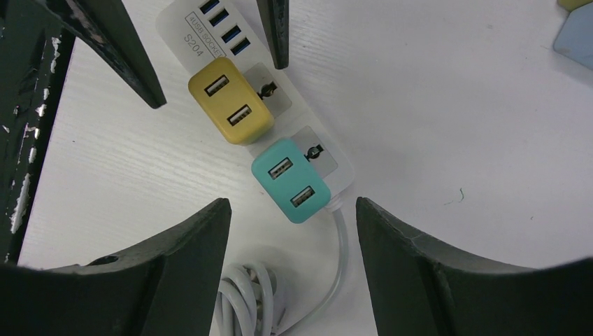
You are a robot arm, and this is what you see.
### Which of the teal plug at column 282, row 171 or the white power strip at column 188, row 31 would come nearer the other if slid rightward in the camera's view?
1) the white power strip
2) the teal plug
1

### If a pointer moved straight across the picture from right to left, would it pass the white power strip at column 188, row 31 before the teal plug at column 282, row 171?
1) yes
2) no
2

